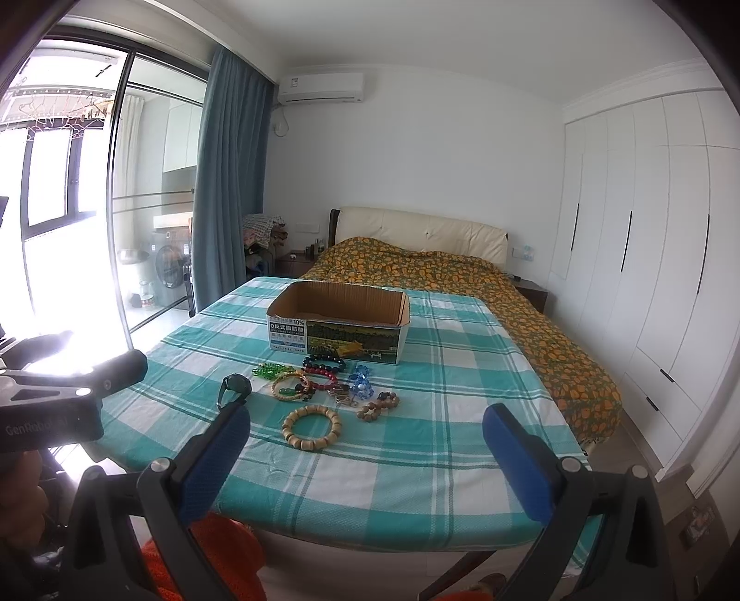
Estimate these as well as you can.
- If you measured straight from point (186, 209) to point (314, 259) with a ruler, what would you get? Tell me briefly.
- ~4.8 feet
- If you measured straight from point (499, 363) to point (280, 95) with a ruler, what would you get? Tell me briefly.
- ~9.8 feet
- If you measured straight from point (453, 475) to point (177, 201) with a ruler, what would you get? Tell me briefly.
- ~10.3 feet
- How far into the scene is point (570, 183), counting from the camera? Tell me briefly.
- Looks like 6.9 feet.
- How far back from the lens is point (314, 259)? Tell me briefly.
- It's 9.2 feet away.
